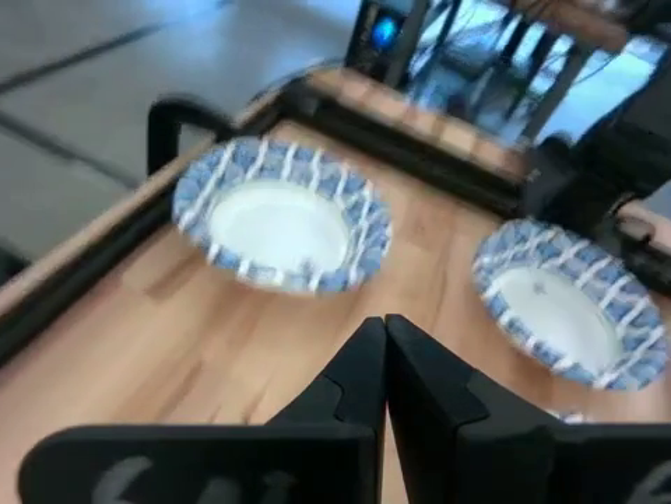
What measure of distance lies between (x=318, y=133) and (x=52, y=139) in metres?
1.520

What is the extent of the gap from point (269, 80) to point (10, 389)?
2308 millimetres

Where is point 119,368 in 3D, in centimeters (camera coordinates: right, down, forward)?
(-14.0, 7.6, 29.3)

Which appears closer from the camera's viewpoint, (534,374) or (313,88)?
(534,374)

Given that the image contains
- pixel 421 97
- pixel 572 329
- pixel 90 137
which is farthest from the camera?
pixel 421 97

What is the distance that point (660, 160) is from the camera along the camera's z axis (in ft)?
1.421

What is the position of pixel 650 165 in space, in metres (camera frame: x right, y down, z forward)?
(0.309, -0.084, 0.437)

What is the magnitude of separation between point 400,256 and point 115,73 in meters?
2.094

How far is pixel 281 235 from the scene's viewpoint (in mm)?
414

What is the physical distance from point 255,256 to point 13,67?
6.938 feet

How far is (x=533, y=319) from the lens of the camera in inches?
16.84

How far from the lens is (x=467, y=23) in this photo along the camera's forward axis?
2851 mm

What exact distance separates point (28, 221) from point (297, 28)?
6.963ft

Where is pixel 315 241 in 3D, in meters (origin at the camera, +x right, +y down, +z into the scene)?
(-0.019, -0.010, 0.421)

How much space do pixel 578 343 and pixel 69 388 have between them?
41.7 cm

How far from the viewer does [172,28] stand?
248.9 centimetres

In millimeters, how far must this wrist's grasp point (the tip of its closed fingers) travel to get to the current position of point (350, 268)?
248

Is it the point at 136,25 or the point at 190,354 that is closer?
the point at 190,354

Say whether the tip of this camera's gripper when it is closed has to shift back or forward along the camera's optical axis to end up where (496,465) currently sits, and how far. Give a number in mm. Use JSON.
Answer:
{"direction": "back", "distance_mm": 63}

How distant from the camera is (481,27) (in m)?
2.875

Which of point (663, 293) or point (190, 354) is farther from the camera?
point (663, 293)

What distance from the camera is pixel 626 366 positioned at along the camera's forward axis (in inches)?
14.94

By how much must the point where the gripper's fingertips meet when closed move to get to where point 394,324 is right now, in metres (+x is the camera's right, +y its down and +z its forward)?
(0.002, -0.004, -0.010)

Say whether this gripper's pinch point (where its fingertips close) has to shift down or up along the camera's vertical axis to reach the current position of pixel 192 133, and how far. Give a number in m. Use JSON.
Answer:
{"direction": "up", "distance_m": 0.142}

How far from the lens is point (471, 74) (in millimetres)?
2550

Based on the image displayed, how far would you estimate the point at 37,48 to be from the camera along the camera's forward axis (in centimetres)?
203.5

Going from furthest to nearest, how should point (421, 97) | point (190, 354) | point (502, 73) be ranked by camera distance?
point (502, 73), point (421, 97), point (190, 354)
